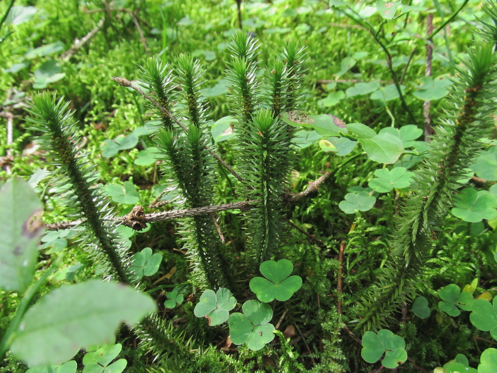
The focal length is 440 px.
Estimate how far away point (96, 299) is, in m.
0.120
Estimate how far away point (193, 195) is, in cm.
19.7
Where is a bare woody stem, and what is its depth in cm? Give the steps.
Pixel: (143, 218)
Endpoints: (48, 230), (330, 174)
Span in the image = √((330 - 48)² + (230 - 174)²) = 288 px
Real span ≈ 13.0 cm
Depth = focal length × real span / span in the image = 440 × 13.0 / 288 = 19.9 cm
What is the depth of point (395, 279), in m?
0.201
